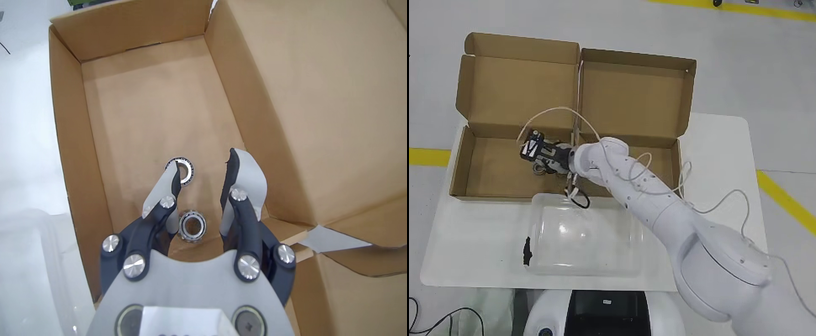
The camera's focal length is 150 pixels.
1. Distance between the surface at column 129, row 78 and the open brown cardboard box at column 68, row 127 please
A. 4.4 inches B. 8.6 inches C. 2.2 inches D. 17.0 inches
A
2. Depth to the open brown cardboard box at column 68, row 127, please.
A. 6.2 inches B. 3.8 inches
A
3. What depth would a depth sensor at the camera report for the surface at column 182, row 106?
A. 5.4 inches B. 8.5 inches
B
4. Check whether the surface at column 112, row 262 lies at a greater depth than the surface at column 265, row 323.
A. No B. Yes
B
